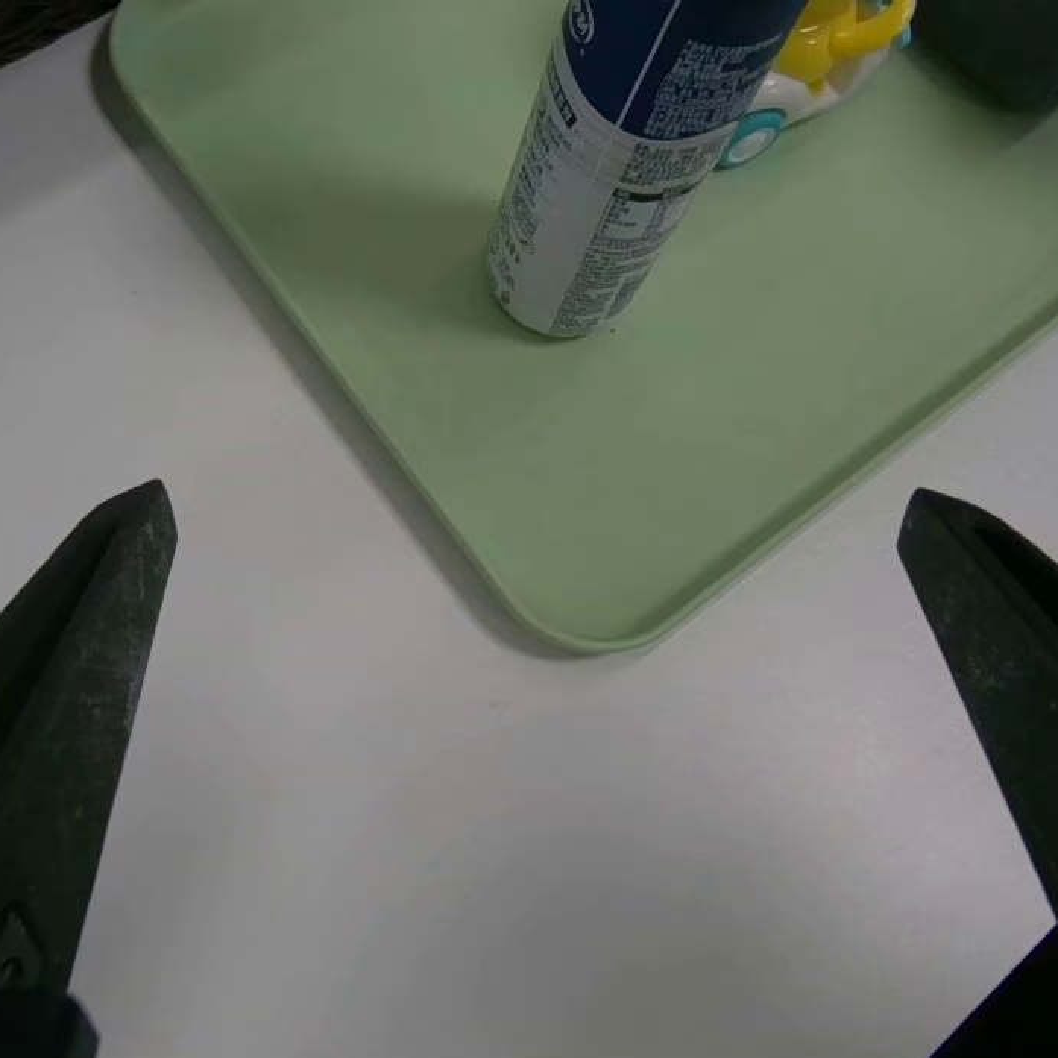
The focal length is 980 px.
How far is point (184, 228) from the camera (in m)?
0.310
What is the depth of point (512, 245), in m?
0.284
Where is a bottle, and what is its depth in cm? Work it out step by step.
Location: (609, 169)
Edge pixels: (537, 97), (702, 183)
Apparent span = √((702 − 537)² + (183 − 97)²) = 186 px
Actual span ≈ 4.6 cm
Distance from the camera = focal length × actual span / apparent span = 980 × 4.6 / 186 = 24.2 cm
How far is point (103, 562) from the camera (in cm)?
10.5
